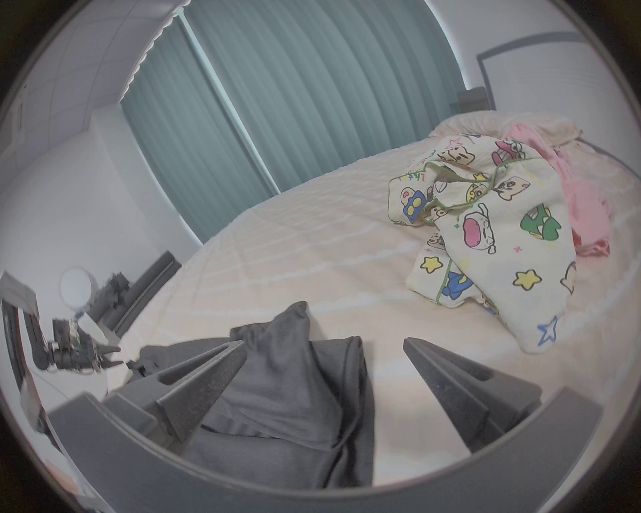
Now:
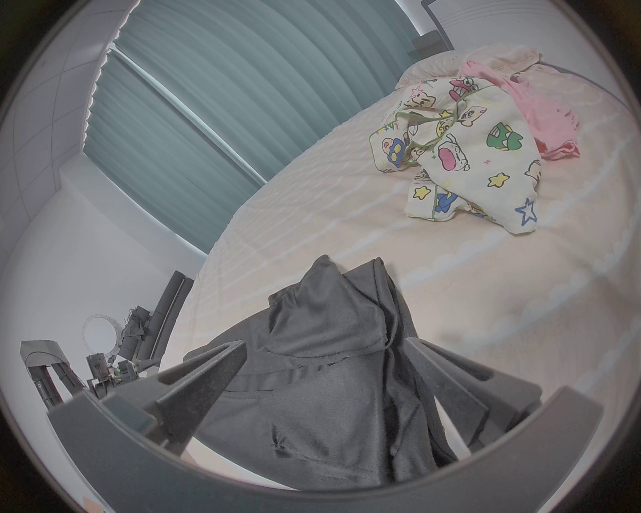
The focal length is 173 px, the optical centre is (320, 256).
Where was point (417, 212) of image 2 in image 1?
[420, 287]
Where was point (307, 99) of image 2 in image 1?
[340, 123]
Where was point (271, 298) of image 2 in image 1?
[233, 332]
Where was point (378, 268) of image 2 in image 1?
[353, 351]
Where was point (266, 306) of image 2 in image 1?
[227, 336]
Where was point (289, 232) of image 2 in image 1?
[279, 258]
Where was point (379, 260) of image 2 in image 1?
[357, 339]
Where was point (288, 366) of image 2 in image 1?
[229, 415]
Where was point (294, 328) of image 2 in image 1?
[246, 378]
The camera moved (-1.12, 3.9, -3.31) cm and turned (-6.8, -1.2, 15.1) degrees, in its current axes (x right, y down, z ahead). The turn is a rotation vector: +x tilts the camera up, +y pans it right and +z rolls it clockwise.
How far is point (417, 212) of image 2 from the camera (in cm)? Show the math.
Same point in image 1: (420, 287)
Lens distortion: too large to triangulate
Depth by eye ≈ 19.0 cm
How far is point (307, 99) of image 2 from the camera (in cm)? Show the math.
Same point in image 1: (340, 123)
Lens distortion: too large to triangulate
Depth by eye ≈ 106.5 cm
